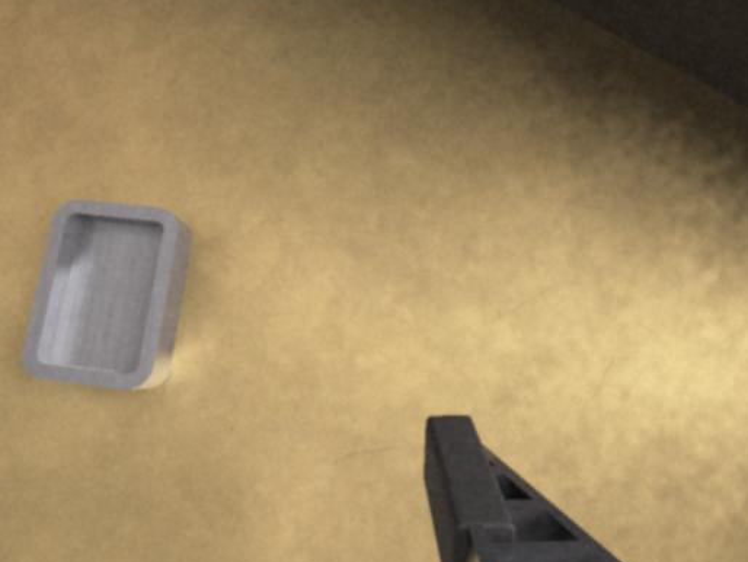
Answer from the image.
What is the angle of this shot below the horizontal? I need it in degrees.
79 degrees
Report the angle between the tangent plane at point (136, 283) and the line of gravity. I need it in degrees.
90 degrees
